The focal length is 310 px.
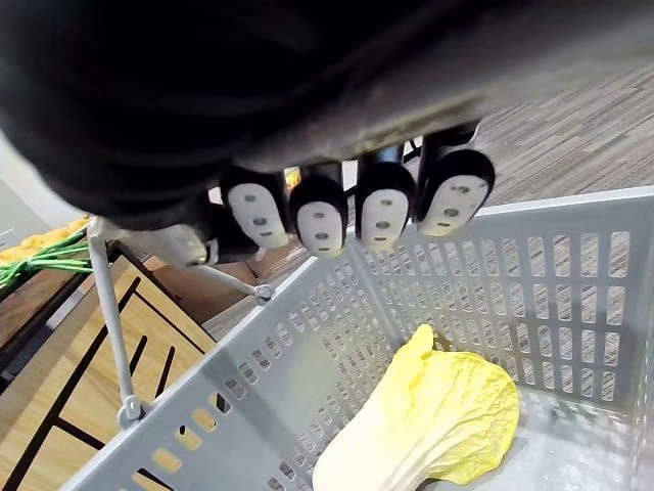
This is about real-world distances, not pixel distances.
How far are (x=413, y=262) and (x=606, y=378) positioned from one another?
6.40 inches

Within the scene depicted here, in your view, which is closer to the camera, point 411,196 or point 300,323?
point 411,196

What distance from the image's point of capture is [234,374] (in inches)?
9.38

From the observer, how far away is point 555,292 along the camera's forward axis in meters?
0.21

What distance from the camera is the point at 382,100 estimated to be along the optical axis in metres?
0.05

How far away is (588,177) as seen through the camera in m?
0.99

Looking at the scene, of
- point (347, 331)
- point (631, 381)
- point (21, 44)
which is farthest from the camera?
point (347, 331)

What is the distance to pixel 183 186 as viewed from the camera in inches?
2.65

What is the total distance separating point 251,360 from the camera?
0.818 ft

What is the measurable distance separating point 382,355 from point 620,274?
8.92 inches

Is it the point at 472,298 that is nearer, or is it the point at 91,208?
the point at 91,208

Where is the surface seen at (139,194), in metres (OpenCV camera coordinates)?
(-0.038, -0.013, 0.066)

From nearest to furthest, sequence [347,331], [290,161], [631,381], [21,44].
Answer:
[21,44], [290,161], [631,381], [347,331]

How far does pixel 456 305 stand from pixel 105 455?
0.27 m

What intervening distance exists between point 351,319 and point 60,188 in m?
0.28

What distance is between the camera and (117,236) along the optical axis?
0.09 m

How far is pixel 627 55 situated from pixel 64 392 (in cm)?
73.8

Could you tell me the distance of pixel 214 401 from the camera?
8.90 inches

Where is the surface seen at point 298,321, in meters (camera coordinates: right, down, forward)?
(-0.019, 0.058, 0.279)

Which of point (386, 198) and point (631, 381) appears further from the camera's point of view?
point (631, 381)

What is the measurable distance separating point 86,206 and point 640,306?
0.28 metres

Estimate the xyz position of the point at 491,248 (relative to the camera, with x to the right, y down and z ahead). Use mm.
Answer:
(124, -7, 225)

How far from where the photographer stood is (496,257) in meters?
0.23
